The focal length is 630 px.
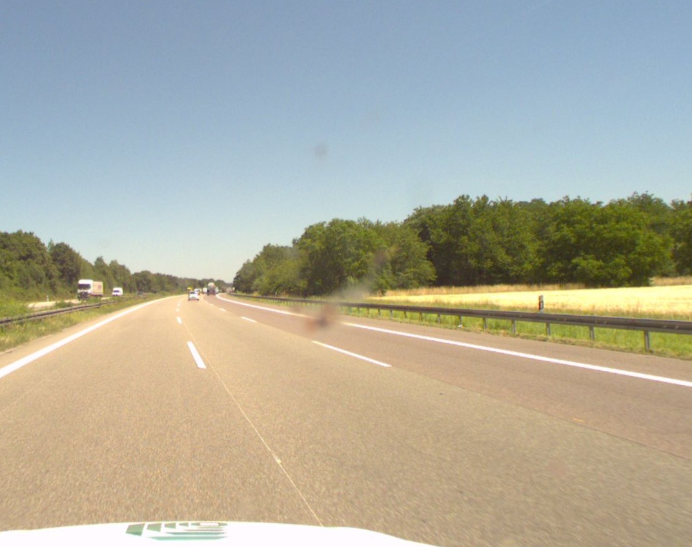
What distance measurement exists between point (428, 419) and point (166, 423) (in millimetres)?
3143

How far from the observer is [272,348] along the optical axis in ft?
55.2

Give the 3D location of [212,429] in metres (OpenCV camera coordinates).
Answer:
(-1.50, 1.71, 6.79)

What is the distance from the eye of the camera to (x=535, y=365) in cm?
1436

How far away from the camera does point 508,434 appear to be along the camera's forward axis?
24.3 ft

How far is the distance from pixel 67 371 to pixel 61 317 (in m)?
18.4

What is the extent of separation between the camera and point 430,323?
99.2 feet

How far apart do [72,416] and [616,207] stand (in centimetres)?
9094

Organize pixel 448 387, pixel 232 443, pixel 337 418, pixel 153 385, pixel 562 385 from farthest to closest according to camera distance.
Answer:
pixel 562 385 > pixel 448 387 > pixel 153 385 > pixel 337 418 > pixel 232 443

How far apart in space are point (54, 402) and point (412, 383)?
5813mm

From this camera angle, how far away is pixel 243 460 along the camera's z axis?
18.3 ft

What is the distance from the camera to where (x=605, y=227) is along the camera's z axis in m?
87.8

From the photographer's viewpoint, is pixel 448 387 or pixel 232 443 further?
pixel 448 387

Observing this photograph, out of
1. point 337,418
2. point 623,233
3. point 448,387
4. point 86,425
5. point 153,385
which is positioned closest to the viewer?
point 86,425

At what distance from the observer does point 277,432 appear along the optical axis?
6.87 m

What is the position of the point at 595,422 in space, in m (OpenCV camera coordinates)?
(2.68, 1.70, 8.28)

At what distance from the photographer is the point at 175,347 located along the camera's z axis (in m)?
16.7

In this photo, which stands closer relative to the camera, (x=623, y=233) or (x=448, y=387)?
(x=448, y=387)

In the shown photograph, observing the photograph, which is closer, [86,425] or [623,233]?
[86,425]

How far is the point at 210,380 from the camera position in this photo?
10560 mm

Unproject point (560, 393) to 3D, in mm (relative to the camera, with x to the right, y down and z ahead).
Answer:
(2906, 1741, 10369)

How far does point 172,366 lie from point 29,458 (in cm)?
714

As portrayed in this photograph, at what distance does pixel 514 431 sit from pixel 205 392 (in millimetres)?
4226
